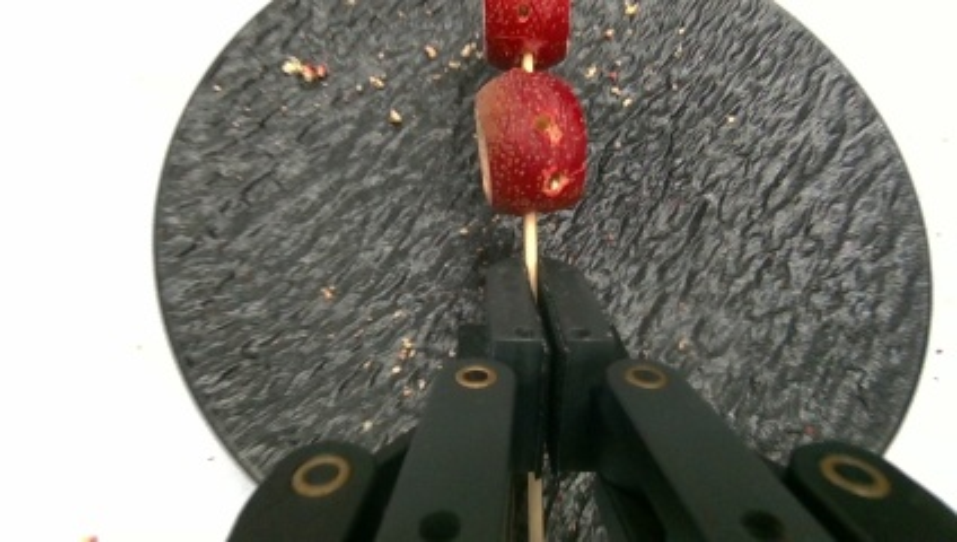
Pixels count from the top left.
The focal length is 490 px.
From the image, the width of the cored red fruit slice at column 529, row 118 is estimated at 2 cm.
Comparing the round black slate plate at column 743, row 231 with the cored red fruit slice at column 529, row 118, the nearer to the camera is the cored red fruit slice.
